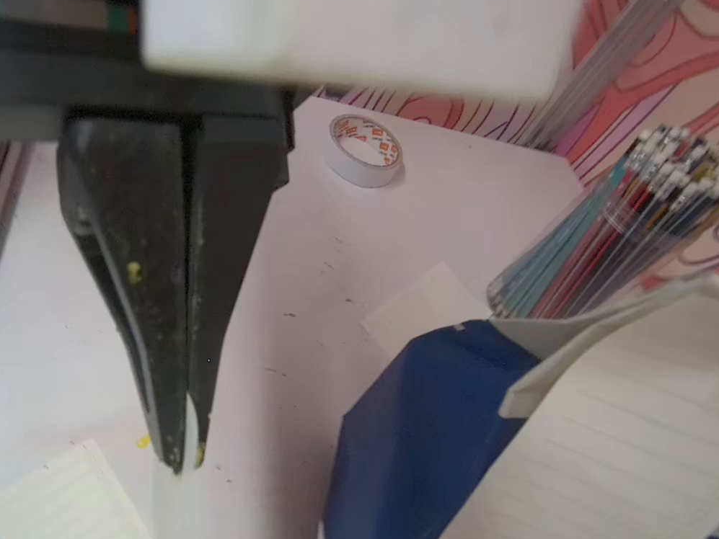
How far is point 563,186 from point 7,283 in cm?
71.2

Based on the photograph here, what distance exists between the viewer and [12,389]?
27.7cm

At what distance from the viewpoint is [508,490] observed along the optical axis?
21.1cm

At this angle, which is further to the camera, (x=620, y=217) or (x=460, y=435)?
(x=620, y=217)

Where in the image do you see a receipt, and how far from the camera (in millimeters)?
[633, 469], 187 millimeters

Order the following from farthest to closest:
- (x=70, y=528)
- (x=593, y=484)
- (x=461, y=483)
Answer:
1. (x=70, y=528)
2. (x=461, y=483)
3. (x=593, y=484)

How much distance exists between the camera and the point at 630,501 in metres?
0.195

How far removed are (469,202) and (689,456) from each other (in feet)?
1.606

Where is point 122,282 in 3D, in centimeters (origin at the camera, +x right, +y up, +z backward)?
(-5.6, -0.3, -10.5)

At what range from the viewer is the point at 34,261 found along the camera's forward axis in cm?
33.8

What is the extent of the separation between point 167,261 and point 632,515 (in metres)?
0.189

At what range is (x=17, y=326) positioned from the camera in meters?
0.303

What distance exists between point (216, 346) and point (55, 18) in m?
0.078

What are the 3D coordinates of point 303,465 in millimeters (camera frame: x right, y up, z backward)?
(-42, -133, -342)

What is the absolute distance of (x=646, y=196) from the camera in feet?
1.396

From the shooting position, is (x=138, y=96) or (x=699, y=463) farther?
(x=699, y=463)

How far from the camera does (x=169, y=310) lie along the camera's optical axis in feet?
0.370

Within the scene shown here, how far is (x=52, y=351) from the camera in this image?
0.305 meters
